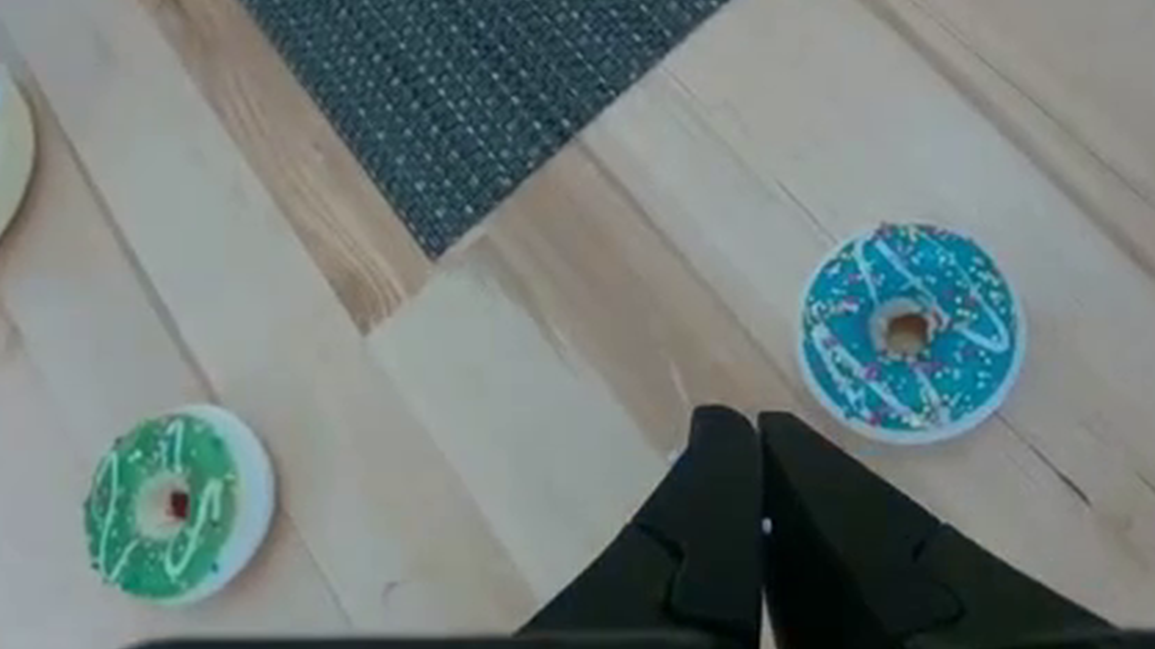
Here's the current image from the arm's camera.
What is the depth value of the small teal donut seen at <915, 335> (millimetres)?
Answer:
approx. 198 millimetres
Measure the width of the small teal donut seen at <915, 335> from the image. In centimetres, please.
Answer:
approx. 4.6 centimetres
